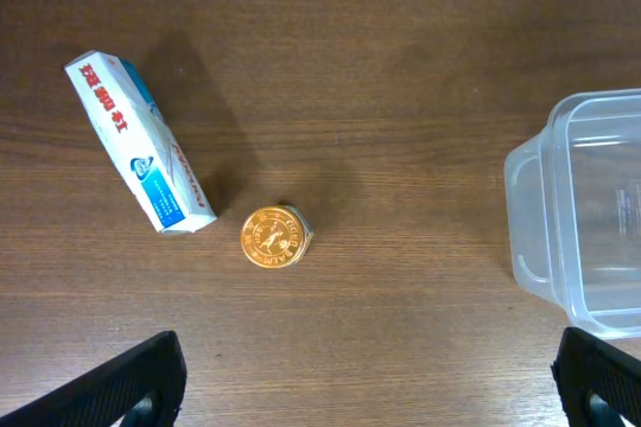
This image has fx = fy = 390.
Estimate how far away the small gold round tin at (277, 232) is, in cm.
23.7
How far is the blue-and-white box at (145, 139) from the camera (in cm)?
24.6
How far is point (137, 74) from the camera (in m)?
0.270
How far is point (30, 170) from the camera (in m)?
0.283
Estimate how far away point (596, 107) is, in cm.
20.9
